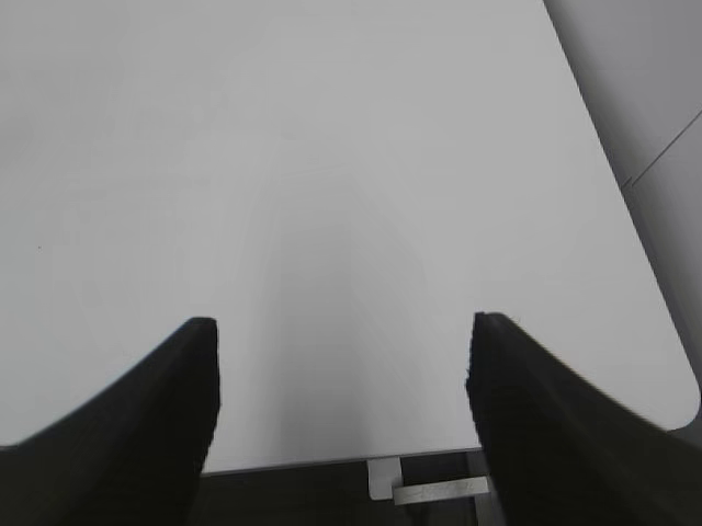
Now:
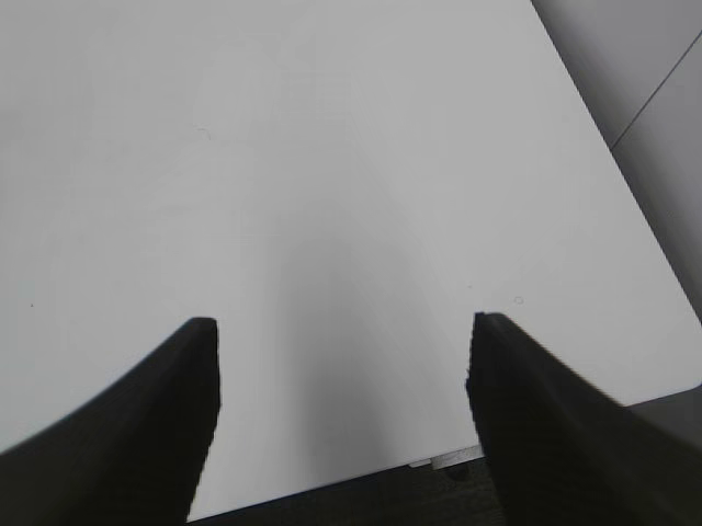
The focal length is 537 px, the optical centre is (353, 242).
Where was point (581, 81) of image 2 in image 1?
[600, 129]
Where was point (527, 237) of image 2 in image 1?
[533, 258]
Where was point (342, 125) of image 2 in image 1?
[370, 127]
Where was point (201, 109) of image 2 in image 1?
[237, 91]
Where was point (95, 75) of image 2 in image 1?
[141, 43]
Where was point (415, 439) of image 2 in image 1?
[399, 433]
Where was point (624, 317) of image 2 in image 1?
[618, 348]
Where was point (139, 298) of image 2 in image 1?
[148, 255]
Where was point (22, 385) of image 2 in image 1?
[17, 318]
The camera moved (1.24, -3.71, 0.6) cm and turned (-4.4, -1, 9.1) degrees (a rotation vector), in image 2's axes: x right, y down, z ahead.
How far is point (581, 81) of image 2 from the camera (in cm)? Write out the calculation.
Match in image 1: (600, 129)
Lens distortion: small
Corrected for the turn = (600, 129) rotated by (4.4, 1, -9.1) degrees = (592, 44)
Shift in y = 44 - 81 = -37 px
Pixels from centre = 44 - 242 = -198 px
Depth = (focal length * move down - pixels from centre * move ahead) / shift = (537 * (-3.71) - (-198) * 0.6) / (-37) = (-1992.27 - (-118.8)) / (-37) = -1873.47 / (-37) = 50.6 cm
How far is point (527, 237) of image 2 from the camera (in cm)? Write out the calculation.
Match in image 1: (533, 258)
Lens distortion: small
Corrected for the turn = (533, 258) rotated by (4.4, 1, -9.1) degrees = (541, 187)
Shift in y = 187 - 237 = -50 px
Pixels from centre = 187 - 242 = -55 px
Depth = (focal length * move down - pixels from centre * move ahead) / shift = (537 * (-3.71) - (-55) * 0.6) / (-50) = (-1992.27 - (-33)) / (-50) = -1959.27 / (-50) = 39.2 cm
